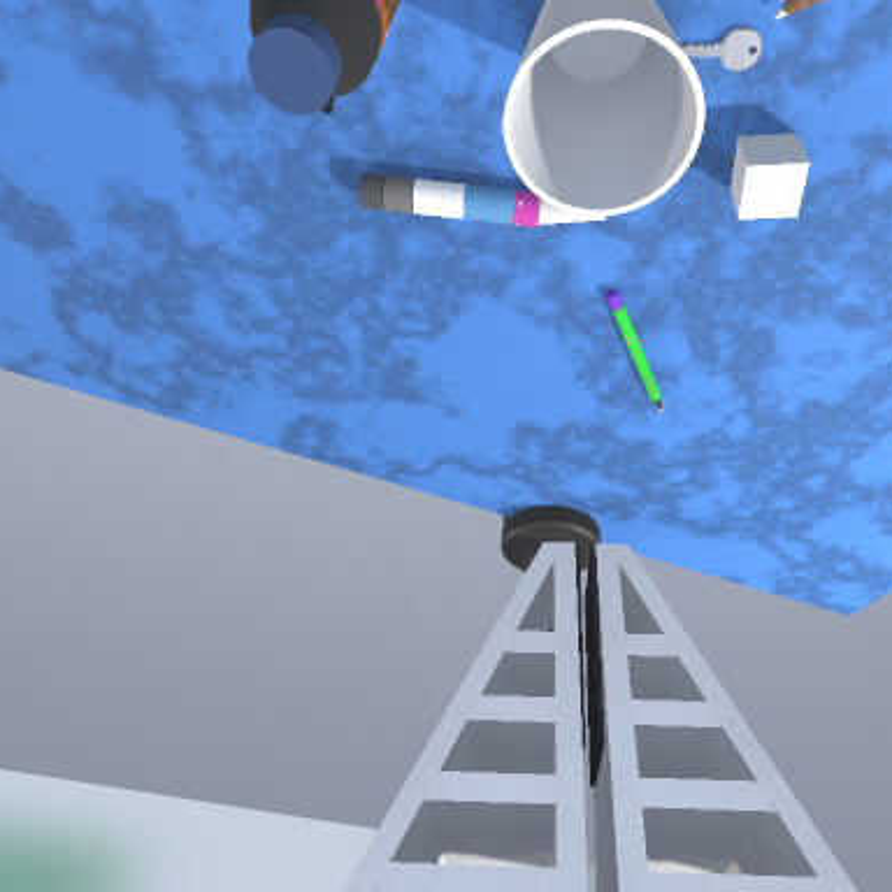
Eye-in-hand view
Along the gripper's pointing direction, the pen @ (635, 347) lies ahead of the fingertips by 12.5 in.
The side-to-side move that centers the gripper on the bottle is 3.4 in left.
From the end effector fingertips to the key it is 13.1 in.
The left-right offset of the cup with respect to the end effector is 0.8 in right.
Projected onto the approach axis, the distance from the fingertips to the spot at pixel (832, 226) comes to 12.7 in.
Comparing distances from the fingertips to the cube and to the spot at pixel (858, 268), the shorter one belongs to the cube.
Laterally, the marker @ (461, 200) lies away from the gripper tips by 2.0 in left.
